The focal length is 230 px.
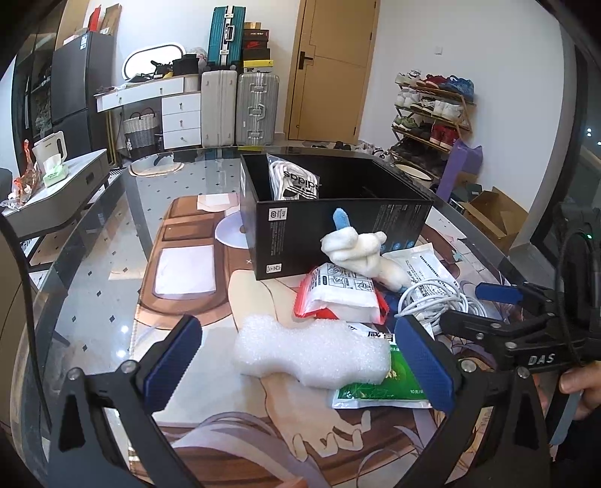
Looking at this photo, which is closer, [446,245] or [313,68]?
[446,245]

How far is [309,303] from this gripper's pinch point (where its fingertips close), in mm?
22

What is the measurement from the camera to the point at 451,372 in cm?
5.8

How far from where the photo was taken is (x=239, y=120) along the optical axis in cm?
168.7

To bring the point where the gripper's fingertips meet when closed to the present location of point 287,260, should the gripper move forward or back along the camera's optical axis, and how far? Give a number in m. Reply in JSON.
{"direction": "forward", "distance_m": 0.059}

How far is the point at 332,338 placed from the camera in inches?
5.12

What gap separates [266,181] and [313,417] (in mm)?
231

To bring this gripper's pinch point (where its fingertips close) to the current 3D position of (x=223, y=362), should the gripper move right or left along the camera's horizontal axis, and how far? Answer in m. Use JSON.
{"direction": "left", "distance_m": 0.050}

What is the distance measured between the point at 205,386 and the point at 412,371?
0.118m

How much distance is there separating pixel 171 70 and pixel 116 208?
1.887 m

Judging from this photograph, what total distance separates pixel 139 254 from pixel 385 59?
2806 mm

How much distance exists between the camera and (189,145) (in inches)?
67.03

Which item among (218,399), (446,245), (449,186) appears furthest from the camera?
(449,186)

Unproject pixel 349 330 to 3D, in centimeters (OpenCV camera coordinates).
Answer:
(3.2, 5.1, 13.6)

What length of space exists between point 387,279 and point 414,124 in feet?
6.255

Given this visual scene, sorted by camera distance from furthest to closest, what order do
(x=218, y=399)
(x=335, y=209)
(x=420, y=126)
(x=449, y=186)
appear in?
(x=420, y=126) → (x=449, y=186) → (x=335, y=209) → (x=218, y=399)

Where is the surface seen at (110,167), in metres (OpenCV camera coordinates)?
(-1.770, -0.769, 1.522)

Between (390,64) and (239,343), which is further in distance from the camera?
(390,64)

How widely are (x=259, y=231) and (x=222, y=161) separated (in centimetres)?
36.3

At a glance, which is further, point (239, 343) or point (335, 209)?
point (335, 209)

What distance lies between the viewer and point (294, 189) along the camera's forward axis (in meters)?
0.217

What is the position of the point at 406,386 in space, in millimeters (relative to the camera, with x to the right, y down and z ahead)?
(70, 89, 120)

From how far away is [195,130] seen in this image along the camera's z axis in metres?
1.638

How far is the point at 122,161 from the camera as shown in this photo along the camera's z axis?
64.28 inches

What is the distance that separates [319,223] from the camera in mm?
175

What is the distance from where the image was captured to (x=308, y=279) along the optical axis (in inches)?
6.96

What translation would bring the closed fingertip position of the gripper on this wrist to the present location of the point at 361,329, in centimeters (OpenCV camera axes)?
(4.5, 2.3, 2.6)
